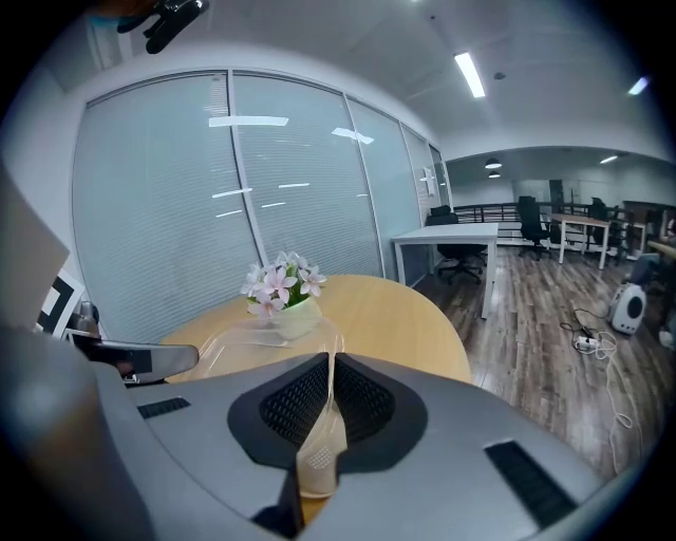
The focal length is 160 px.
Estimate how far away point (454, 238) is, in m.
1.109
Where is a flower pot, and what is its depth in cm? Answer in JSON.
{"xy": [294, 321], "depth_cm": 34.9}
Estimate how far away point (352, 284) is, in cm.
63.2
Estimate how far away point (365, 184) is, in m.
1.344
